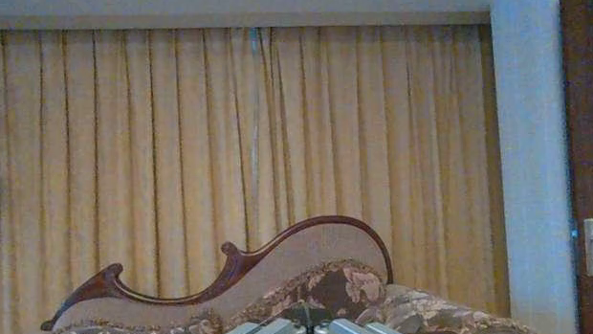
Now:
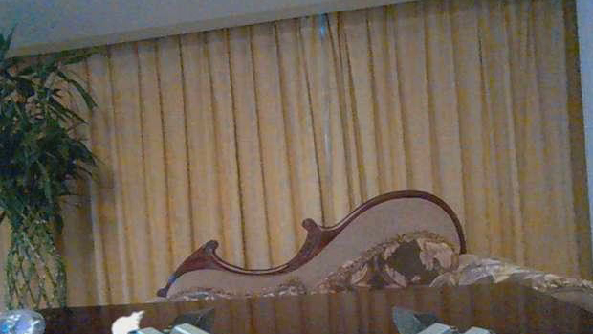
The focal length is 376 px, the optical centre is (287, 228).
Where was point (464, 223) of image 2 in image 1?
[391, 252]
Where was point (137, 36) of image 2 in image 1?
[39, 24]
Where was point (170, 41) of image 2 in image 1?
[82, 36]
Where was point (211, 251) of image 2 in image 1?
[113, 276]
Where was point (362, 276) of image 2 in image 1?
[283, 308]
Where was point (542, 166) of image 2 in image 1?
[464, 197]
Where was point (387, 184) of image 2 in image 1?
[315, 208]
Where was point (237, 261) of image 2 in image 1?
[149, 288]
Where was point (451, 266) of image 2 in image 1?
[379, 299]
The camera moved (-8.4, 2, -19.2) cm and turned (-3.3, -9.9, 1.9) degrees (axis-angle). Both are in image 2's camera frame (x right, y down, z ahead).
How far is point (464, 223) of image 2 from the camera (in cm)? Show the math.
Match in image 1: (391, 252)
Lens distortion: small
With the camera's turn undone = (391, 252) rotated by (3.3, 9.9, -1.9) degrees = (465, 226)
Disparity in y = 226 − 223 = 3 px, too small to triangulate
Depth ≈ 249.4 cm
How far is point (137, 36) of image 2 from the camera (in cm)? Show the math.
Match in image 1: (39, 24)
Lens distortion: small
With the camera's turn undone = (39, 24) rotated by (3.3, 9.9, -1.9) degrees = (111, 23)
Disparity in x = 111 − 137 = -26 px
Pixels from centre = 111 − 287 = -176 px
Depth = (focal length × move right − pixels from centre × move ahead) / disparity = (376 × (-8.4) − (-176) × (-19.2)) / (-26) = (-3158.4 − 3379.2) / (-26) = -6537.6 / (-26) = 251.4 cm
